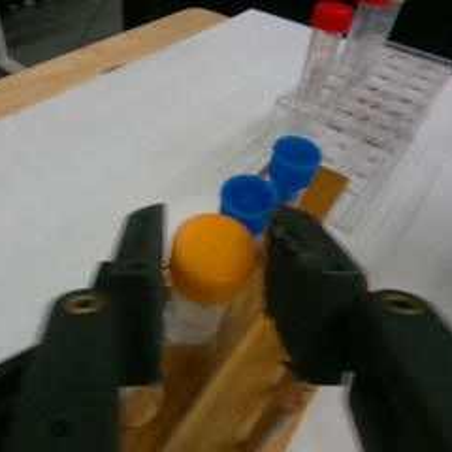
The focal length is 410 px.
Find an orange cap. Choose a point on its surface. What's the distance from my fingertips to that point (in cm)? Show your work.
Where the fingertips would meet: pixel (213, 253), depth ≈ 11.4 cm
Orange cap: pixel (213, 255), depth ≈ 8.3 cm
Forward = object depth - fingertip depth = 8.3 - 11.4 = -3.1 cm
Right of the fingertips ≈ -0.3 cm
Down from the fingertips ≈ -0.2 cm
Straight-line distance = √(forward² + right² + down²) = √((-3.1)² + (-0.3)² + (-0.2)²) = 3.1 cm
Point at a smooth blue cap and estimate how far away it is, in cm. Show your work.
Pixel: (296, 157)
Opposite edges: (287, 190), (301, 137)
Size in the image = √((301 - 287)² + (190 - 137)²) = 55 px
Actual size ≈ 1.8 cm
Depth = focal length × actual size / size in the image = 410 × 1.8 / 55 = 13.4 cm
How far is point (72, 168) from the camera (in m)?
0.310
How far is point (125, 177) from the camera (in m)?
0.306
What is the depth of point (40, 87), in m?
0.429
